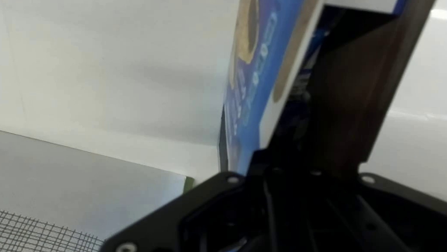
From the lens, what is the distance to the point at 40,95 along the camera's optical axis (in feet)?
0.920

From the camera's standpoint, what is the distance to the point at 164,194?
1.006 feet

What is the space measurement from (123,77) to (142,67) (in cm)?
1.9

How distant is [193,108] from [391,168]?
0.220 meters

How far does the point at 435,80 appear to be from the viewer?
0.930ft

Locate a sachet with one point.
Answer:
[304, 79]

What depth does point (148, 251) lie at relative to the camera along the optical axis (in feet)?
0.279

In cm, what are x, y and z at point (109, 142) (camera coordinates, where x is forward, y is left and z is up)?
(31.0, 11.2, -1.6)

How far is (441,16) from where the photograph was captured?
0.253 metres

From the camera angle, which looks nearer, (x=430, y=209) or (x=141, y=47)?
(x=430, y=209)

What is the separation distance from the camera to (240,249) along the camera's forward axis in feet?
0.295

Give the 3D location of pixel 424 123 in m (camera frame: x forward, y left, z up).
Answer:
(0.310, -0.194, 0.002)

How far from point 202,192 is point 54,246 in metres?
0.177

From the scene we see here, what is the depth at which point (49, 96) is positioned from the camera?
0.281 meters

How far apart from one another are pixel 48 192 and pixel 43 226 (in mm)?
31

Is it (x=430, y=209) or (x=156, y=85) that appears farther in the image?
(x=156, y=85)

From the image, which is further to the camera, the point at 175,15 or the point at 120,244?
the point at 175,15

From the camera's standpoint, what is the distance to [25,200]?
0.800 feet
